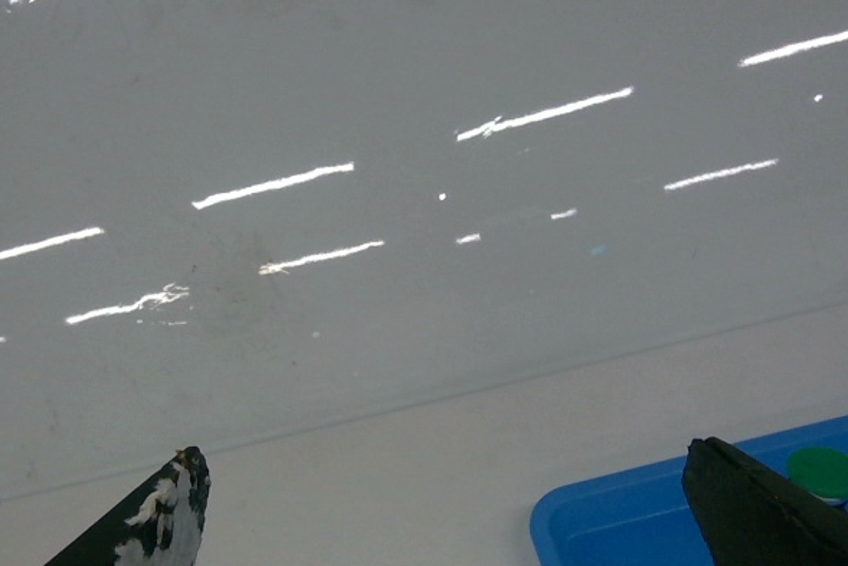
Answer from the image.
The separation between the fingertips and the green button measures 36.0 cm.
